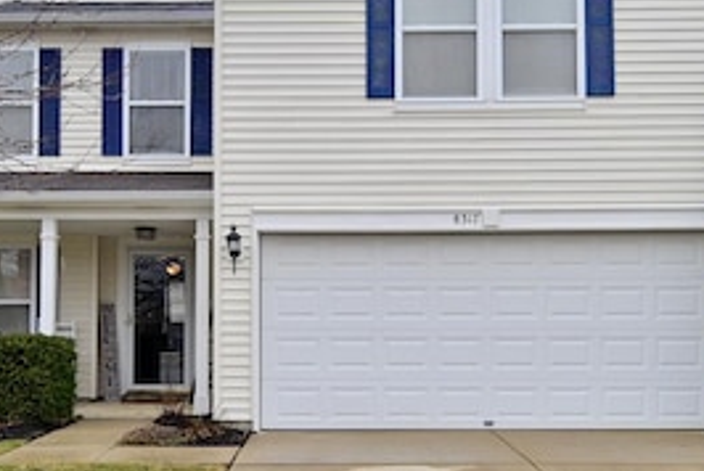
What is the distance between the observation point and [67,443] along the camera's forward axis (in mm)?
8904

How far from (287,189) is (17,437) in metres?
3.90

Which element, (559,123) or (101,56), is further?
(101,56)

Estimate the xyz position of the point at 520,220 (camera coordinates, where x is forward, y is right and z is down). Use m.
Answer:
(10.23, 1.84, -0.15)

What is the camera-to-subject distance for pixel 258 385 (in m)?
10.1

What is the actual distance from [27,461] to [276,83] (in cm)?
488

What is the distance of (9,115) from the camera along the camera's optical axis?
12.6 meters

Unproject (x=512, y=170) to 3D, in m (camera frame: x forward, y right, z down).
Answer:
(10.30, 1.76, -0.70)

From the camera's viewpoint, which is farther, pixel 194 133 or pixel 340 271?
pixel 194 133

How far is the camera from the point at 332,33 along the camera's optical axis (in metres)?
10.4

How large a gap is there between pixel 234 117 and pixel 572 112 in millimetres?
3750

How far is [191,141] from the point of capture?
12.7m

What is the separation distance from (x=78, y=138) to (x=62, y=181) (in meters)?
1.08

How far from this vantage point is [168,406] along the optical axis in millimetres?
12090

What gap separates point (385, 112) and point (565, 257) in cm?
258

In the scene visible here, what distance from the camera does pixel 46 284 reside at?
1125 centimetres

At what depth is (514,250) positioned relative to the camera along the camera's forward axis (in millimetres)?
10377

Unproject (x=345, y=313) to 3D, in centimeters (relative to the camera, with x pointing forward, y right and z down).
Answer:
(1032, -8, 89)

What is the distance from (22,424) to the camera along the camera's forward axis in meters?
9.95

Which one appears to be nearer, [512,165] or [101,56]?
[512,165]

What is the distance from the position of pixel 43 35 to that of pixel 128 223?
3.14m
